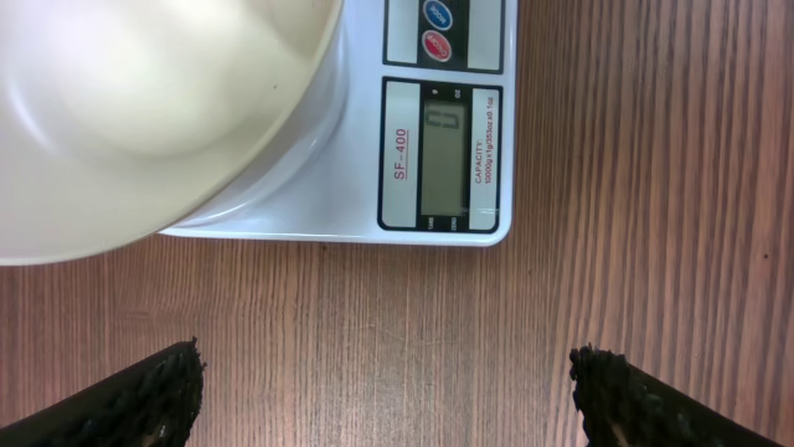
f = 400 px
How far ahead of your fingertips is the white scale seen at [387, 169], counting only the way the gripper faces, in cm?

Roughly 10.0 centimeters ahead of the tips.

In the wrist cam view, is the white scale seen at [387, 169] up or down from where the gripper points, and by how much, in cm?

Jog 1.5 centimeters up.

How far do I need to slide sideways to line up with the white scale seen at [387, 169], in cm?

About 0.4 centimeters to the left.

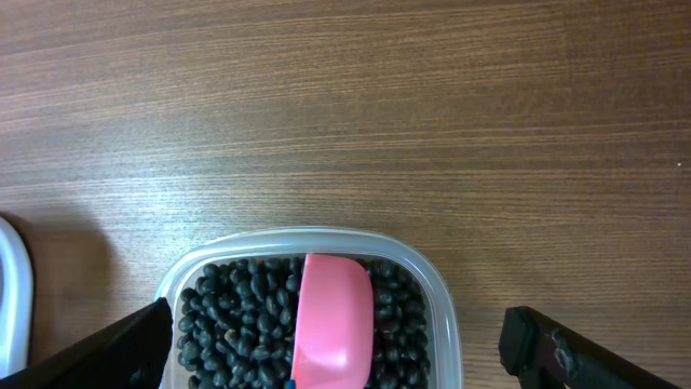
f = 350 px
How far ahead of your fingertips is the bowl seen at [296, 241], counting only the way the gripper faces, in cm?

Roughly 8.1 centimeters ahead of the tips.

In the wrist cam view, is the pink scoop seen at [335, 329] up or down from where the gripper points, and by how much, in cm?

Jog 4.6 centimeters down.

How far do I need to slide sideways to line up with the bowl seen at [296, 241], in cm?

About 2.4 centimeters to the left.

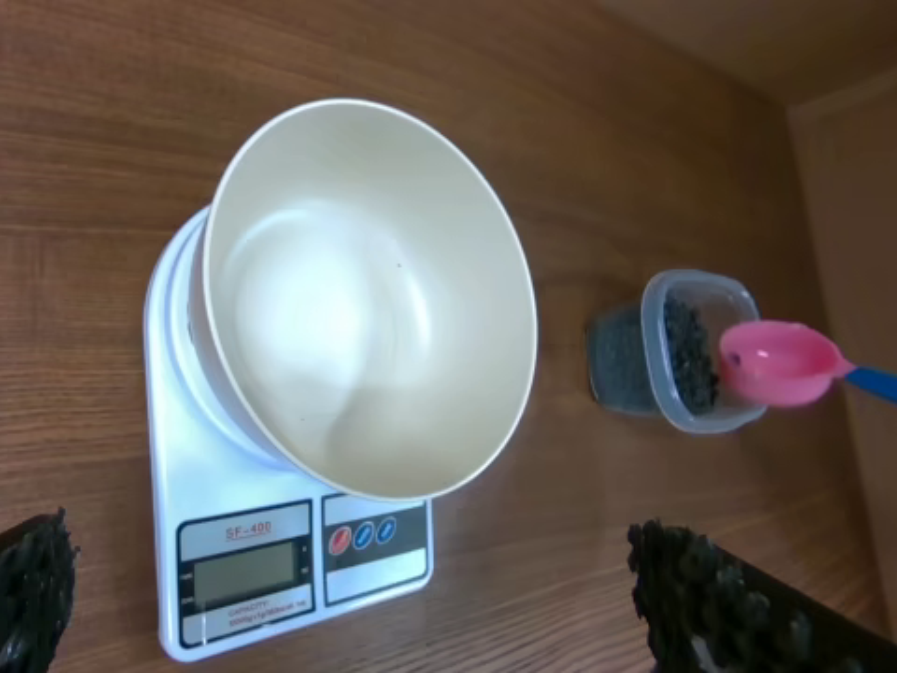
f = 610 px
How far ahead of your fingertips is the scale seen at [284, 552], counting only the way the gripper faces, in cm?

Roughly 14.5 centimeters ahead of the tips.

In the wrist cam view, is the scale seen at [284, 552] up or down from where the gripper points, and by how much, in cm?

Jog 14.9 centimeters down.

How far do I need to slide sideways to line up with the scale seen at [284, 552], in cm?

About 3.9 centimeters to the left.

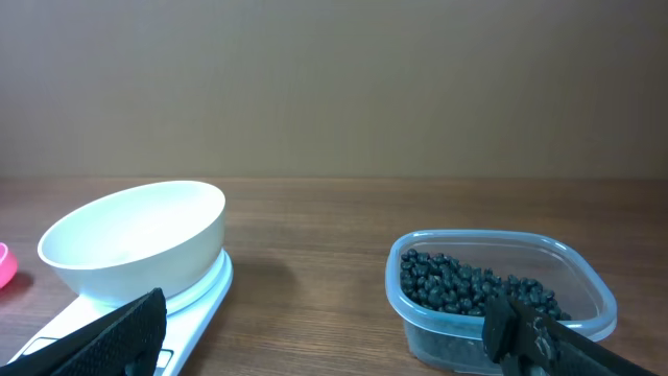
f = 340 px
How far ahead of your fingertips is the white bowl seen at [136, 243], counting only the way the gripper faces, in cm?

Roughly 25.4 centimeters ahead of the tips.

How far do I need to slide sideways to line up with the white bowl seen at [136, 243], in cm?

About 22.7 centimeters to the left.

